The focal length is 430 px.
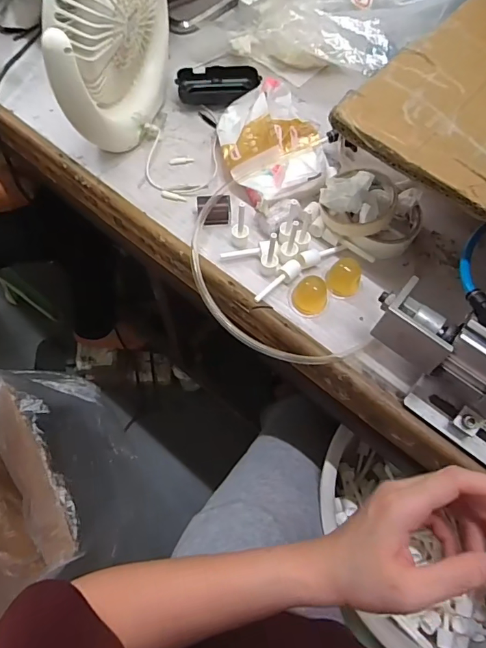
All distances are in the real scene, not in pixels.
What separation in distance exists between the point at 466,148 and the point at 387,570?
0.341 m

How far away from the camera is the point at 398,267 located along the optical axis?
0.496 metres

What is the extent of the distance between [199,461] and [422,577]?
95.1 cm

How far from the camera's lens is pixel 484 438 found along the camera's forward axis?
39.3cm

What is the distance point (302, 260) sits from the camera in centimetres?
47.2

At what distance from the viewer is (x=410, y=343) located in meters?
0.375

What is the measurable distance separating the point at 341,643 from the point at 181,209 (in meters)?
0.486

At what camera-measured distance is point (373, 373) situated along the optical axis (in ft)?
1.434

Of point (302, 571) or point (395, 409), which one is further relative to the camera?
point (395, 409)

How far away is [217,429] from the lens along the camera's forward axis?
1.127 metres

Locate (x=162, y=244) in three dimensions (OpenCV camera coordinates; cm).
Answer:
(-9.1, -9.0, 49.1)

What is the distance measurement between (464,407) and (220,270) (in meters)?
0.275

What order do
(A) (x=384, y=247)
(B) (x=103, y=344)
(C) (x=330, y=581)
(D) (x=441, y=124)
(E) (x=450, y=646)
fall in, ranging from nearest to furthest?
(C) (x=330, y=581), (D) (x=441, y=124), (A) (x=384, y=247), (E) (x=450, y=646), (B) (x=103, y=344)

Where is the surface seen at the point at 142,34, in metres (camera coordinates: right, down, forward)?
(-0.115, -0.331, 0.496)

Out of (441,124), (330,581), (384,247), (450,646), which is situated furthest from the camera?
(450,646)

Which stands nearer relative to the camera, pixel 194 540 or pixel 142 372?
pixel 194 540

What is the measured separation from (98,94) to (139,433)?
2.556 feet

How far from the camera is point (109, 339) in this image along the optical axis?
3.553 feet

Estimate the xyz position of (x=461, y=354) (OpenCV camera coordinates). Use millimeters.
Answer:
(181, 25, 358)

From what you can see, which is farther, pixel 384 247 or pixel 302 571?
pixel 384 247

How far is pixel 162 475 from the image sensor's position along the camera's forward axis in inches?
41.56

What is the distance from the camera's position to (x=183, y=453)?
1.153 meters

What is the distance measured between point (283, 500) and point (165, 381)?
656 millimetres
